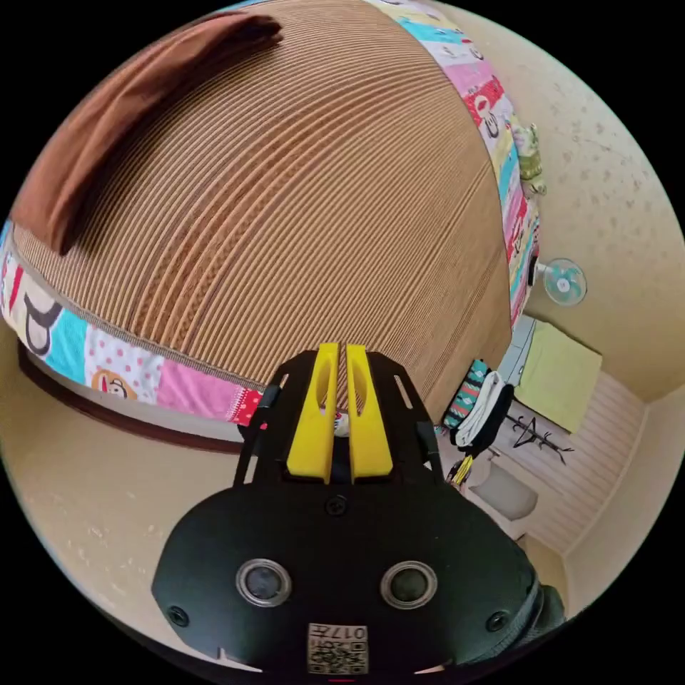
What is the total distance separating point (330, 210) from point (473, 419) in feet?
3.096

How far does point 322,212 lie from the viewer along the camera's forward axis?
227mm

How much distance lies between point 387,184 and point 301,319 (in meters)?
0.256

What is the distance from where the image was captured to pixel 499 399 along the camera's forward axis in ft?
2.597

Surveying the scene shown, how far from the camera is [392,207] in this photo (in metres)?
0.278

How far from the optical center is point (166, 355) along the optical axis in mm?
188

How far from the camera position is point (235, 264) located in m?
0.200

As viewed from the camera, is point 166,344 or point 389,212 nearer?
point 166,344

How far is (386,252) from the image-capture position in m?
0.314

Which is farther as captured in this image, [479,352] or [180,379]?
[479,352]

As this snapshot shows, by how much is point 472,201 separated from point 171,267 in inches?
25.27

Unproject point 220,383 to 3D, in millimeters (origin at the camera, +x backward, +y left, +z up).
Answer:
(-247, 170, -46)

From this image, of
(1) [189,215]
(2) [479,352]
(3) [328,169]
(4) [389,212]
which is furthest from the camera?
(2) [479,352]

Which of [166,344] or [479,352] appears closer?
[166,344]

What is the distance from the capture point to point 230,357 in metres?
0.242

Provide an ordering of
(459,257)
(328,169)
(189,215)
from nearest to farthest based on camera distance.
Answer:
(189,215)
(328,169)
(459,257)

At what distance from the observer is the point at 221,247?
182mm

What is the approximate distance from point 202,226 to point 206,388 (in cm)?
20.4

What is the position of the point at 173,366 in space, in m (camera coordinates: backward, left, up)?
(-0.198, 0.213, -0.020)

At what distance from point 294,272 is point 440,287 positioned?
1.177 ft

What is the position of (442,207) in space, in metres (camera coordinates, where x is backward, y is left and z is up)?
(-0.336, -0.207, 0.302)

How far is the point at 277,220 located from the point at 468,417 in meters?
0.954

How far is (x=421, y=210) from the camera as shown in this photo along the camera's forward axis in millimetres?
312
